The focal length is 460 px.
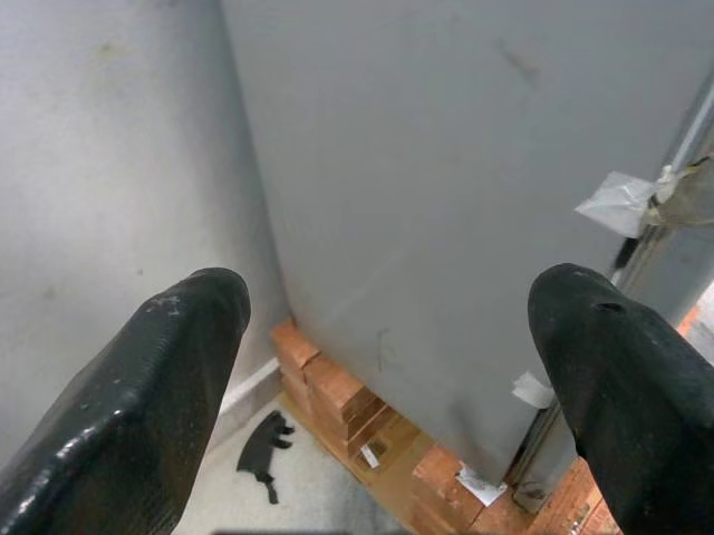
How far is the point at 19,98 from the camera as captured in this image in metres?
0.426

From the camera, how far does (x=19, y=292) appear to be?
50.7 cm

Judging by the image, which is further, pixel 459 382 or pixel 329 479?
pixel 329 479

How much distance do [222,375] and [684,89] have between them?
0.793ft

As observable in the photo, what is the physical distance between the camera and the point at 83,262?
21.29 inches

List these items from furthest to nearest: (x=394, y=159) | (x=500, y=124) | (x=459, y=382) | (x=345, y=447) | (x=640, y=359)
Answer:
(x=345, y=447), (x=459, y=382), (x=394, y=159), (x=500, y=124), (x=640, y=359)

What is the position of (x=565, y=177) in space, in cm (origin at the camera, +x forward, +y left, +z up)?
(27.9, -12.7, 5.6)

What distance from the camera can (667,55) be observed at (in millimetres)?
209

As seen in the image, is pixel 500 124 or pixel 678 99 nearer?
pixel 678 99

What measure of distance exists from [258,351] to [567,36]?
0.754 meters

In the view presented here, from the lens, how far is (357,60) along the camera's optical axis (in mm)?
352

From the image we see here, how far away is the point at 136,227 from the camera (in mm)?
568

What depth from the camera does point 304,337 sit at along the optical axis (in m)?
0.784

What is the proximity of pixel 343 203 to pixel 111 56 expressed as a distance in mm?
277

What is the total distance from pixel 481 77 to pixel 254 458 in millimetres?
796

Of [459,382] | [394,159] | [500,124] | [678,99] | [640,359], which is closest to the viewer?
[640,359]

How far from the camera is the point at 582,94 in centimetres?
24.6

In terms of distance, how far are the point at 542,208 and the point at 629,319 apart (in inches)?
9.81

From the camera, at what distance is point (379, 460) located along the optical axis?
2.727 feet

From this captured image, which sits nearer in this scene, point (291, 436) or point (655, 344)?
point (655, 344)

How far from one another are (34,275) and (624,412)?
59.6cm

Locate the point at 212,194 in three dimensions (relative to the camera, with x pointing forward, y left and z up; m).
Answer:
(0.622, 0.198, 0.101)

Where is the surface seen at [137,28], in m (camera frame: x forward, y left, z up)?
(0.463, 0.225, 0.246)
